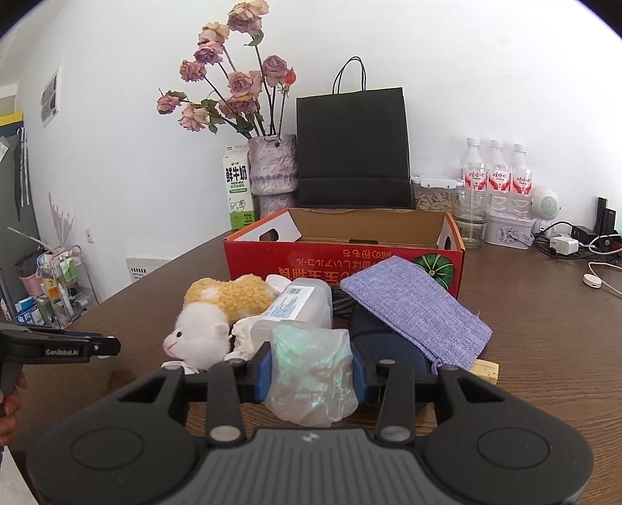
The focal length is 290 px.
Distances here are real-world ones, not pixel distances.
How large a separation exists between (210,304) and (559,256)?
2.091 ft

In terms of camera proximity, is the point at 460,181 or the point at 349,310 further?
the point at 460,181

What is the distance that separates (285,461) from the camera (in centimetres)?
4.7

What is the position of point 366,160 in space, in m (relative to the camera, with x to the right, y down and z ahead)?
(0.117, -0.259, 0.577)

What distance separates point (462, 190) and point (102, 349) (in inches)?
25.36

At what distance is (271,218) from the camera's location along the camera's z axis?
21.21 inches

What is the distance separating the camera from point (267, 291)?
0.32 meters

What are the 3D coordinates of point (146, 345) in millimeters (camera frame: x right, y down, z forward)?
(-199, 77, 300)

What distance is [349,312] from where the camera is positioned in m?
0.32

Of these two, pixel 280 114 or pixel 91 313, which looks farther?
pixel 280 114

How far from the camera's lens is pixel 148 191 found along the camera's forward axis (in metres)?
0.98

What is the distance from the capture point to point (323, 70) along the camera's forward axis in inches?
23.92

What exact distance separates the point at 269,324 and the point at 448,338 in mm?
152

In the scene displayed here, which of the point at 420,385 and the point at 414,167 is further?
the point at 414,167

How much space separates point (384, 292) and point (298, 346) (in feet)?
0.53

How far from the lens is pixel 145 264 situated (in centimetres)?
114.8

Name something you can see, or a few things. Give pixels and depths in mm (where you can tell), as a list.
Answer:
- open red cardboard box [341,261]: 356 mm
- dark blue case [385,349]: 219 mm
- small wooden block [481,368]
- clear labelled jar [299,307]
- purple woven pouch [416,310]: 247 mm
- translucent iridescent scrunchie [311,372]: 114 mm

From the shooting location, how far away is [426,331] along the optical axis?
0.754 ft
